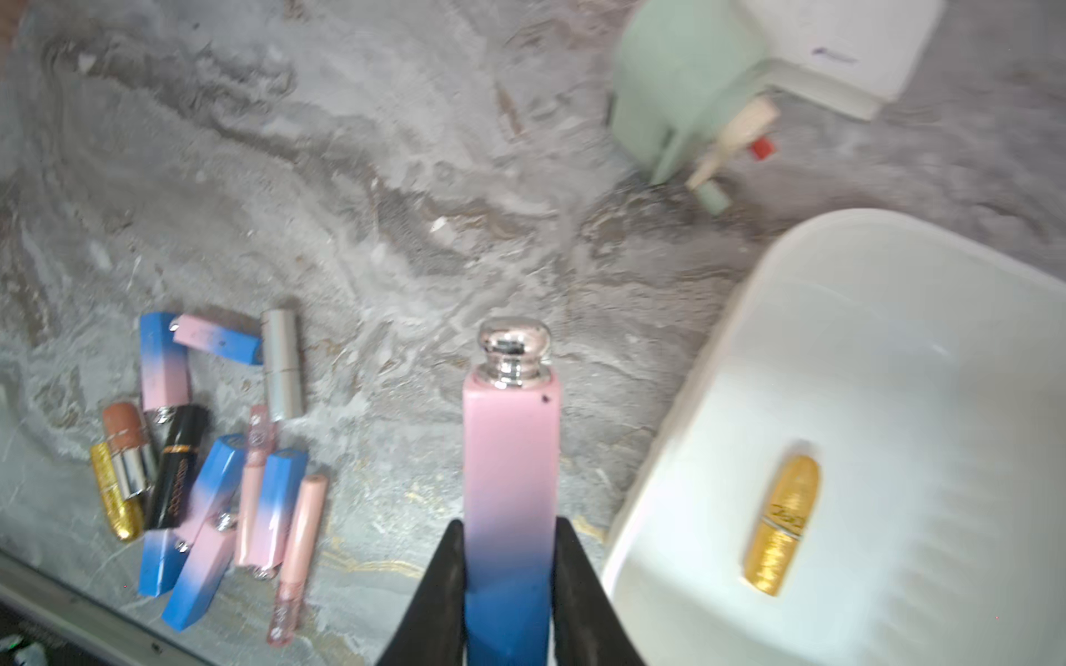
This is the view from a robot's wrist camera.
(1) Subtracting the camera distance of the gold lipstick at column 784, row 519 from that of the pink-to-blue lipstick at column 510, row 461, is the result negative or positive?
Solution: Negative
(2) Claim one: the pink-to-blue lipstick at column 510, row 461 sits left of the gold lipstick at column 784, row 519. Claim two: the pink-to-blue lipstick at column 510, row 461 sits right of the gold lipstick at column 784, row 519. Which claim is true, the second claim or the first claim?
Solution: The first claim
(3) Which way, right or left in the image, would the gold lipstick at column 784, row 519 be shoved if the pink-to-blue lipstick at column 510, row 461 were pushed straight into it?
Solution: Right
